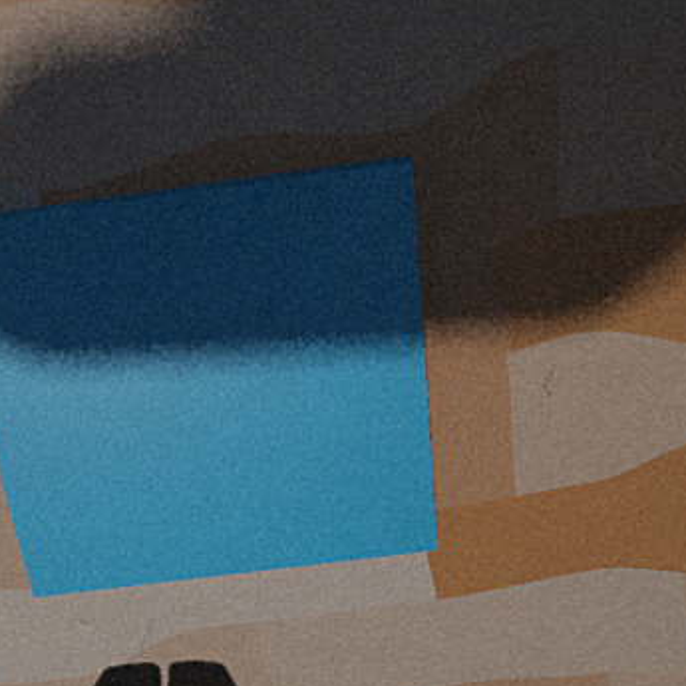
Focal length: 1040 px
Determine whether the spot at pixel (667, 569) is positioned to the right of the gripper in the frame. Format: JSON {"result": true}
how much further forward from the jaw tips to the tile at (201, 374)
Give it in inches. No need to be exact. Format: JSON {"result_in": 3}
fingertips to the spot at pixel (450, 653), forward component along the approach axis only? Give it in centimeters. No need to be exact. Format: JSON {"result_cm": 7}
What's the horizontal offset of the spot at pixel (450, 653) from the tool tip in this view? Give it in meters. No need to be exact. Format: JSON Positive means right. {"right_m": 0.06}
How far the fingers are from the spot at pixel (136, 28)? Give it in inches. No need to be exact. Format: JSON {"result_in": 4}
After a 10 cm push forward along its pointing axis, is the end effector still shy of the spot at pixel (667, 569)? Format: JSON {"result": false}
